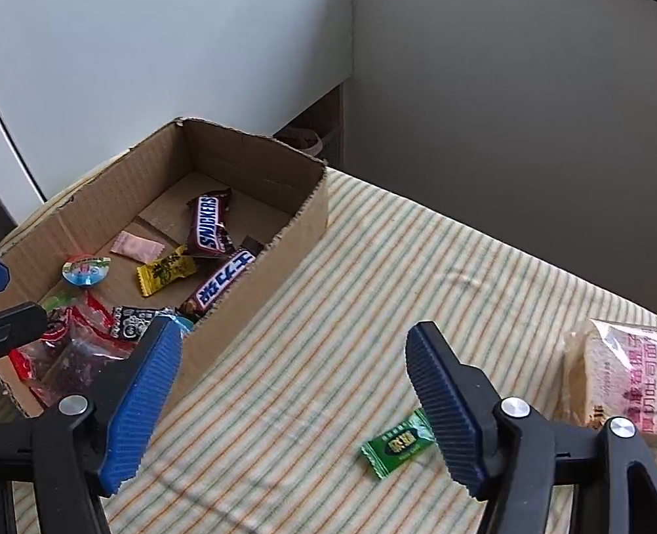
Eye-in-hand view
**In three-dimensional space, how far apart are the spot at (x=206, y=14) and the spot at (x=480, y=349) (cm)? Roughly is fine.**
45 centimetres

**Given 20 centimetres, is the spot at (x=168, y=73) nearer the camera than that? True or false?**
False.

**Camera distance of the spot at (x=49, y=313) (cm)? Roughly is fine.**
Somewhere near 24 centimetres.

